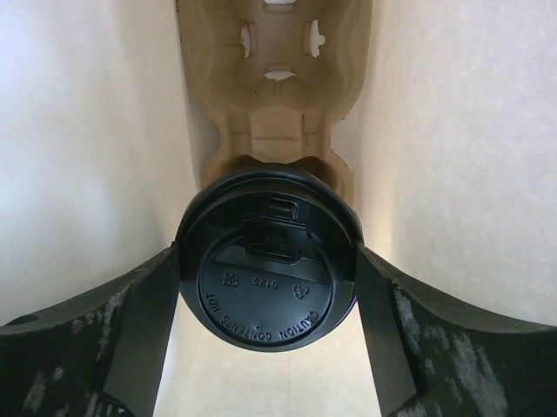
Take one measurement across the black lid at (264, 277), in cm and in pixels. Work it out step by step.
Physical span ≈ 8.3 cm
Opposite edges: (256, 349), (277, 166)
Span in pixels = sqrt((277 - 256)^2 + (349 - 166)^2) = 184 px
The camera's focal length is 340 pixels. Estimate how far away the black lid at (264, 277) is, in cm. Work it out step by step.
Distance = focal length * physical span / span in pixels = 340 * 8.3 / 184 = 15.3 cm
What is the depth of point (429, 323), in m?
0.074
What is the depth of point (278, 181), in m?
0.146
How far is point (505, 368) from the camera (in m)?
0.052
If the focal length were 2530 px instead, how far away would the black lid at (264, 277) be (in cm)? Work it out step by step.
Distance = focal length * physical span / span in pixels = 2530 * 8.3 / 184 = 114.1 cm
